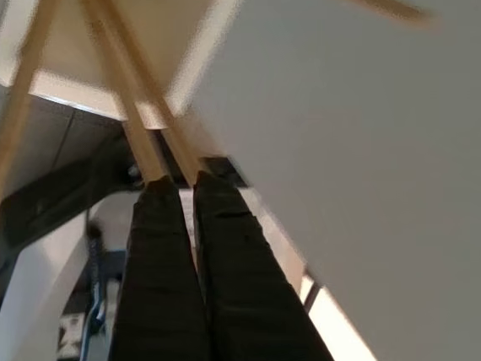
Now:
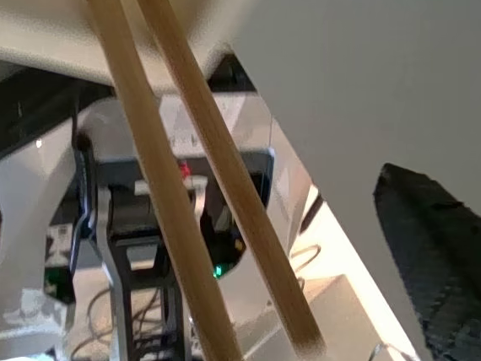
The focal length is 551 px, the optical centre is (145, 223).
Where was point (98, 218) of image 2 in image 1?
[107, 310]
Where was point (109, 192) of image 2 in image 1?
[117, 282]
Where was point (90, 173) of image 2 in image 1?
[101, 261]
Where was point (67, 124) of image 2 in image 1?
[81, 216]
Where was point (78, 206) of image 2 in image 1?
[90, 295]
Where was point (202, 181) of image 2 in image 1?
hidden
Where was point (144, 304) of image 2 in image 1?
out of view
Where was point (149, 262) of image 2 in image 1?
hidden
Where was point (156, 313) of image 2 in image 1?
out of view
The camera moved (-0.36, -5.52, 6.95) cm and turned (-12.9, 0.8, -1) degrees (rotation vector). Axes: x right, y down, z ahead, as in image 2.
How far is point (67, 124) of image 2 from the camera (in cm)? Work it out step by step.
Same point in image 1: (81, 216)
Lens distortion: small
Without the rotation = (81, 216) rotated by (12.9, -0.8, 1) degrees = (72, 88)
Disparity in y = 88 - 124 = -36 px
Pixels from centre = 88 - 223 = -135 px
Depth = (focal length · move down - pixels from centre · move ahead) / disparity = (551 · (-5.52) - (-135) · 6.95) / (-36) = (-3041.52 - (-938.25)) / (-36) = -2103.27 / (-36) = 58.4 cm
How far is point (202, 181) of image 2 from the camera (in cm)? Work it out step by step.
Same point in image 1: hidden, so can't triangulate
Estimated depth ≈ 74.7 cm
